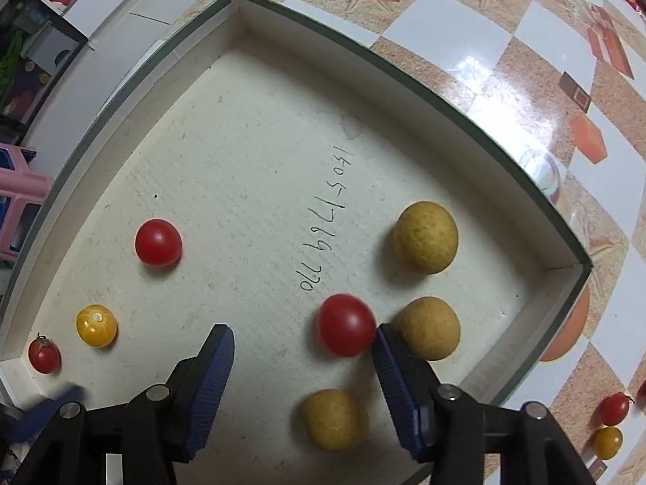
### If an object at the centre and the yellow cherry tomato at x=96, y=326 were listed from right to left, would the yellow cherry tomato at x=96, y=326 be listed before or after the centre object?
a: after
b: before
a

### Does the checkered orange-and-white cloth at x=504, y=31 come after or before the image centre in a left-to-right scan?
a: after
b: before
a

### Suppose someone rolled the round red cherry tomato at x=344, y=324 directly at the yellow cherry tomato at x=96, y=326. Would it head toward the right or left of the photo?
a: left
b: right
a

